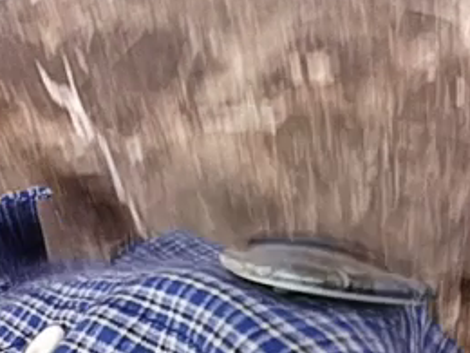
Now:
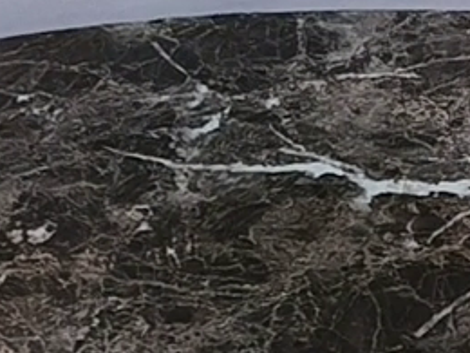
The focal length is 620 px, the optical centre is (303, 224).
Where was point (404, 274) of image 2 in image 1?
out of view
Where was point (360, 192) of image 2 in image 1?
out of view
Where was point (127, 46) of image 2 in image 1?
out of view
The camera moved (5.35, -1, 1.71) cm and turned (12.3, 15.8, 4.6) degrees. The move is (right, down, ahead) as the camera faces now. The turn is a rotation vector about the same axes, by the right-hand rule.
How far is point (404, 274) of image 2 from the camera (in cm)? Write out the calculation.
Match in image 1: out of view, so can't triangulate
Depth ≈ 27.7 cm
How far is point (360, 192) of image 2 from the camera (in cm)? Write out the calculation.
Match in image 1: out of view, so can't triangulate
Depth ≈ 30.3 cm
